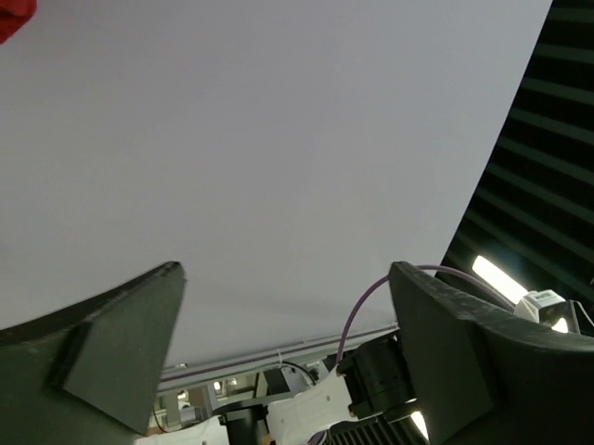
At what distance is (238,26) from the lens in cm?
46.7

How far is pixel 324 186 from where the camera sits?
2.180ft

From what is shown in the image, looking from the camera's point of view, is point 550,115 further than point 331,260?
Yes

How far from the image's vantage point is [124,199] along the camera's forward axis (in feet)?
1.768

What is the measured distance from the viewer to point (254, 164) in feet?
1.926

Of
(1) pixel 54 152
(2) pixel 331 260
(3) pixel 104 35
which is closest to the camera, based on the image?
(3) pixel 104 35

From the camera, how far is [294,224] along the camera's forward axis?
68.9 cm

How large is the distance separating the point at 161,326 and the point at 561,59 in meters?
2.515

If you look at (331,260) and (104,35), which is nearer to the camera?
(104,35)

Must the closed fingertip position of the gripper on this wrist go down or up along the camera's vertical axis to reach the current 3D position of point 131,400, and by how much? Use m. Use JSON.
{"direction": "down", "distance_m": 0.034}

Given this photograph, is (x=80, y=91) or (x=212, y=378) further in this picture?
(x=212, y=378)

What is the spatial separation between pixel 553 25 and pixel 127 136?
2394 mm

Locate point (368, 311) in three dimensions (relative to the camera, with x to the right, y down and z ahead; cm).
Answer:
(18.2, 22.2, 96.7)

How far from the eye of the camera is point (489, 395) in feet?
0.237

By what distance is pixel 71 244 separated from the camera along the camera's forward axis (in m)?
0.545

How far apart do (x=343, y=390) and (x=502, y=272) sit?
7.150 ft

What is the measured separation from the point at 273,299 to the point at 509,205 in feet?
6.886

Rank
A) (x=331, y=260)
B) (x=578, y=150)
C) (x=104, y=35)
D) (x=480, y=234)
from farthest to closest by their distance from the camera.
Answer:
1. (x=480, y=234)
2. (x=578, y=150)
3. (x=331, y=260)
4. (x=104, y=35)

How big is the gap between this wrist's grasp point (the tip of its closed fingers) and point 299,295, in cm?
67.1

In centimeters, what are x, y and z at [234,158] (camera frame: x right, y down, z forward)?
(-10.2, -10.8, 56.9)

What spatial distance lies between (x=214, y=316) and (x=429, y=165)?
0.535m

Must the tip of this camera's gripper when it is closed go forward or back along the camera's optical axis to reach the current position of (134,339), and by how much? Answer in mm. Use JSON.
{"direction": "back", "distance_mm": 45}

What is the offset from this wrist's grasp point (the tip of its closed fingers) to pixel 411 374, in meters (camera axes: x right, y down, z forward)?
(0.044, 0.034, -0.025)

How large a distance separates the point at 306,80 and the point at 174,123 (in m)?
0.202

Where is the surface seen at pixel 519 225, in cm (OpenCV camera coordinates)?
(139.4, -1.3, 228.4)

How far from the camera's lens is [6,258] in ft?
1.708

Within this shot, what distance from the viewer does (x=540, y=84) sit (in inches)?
81.03
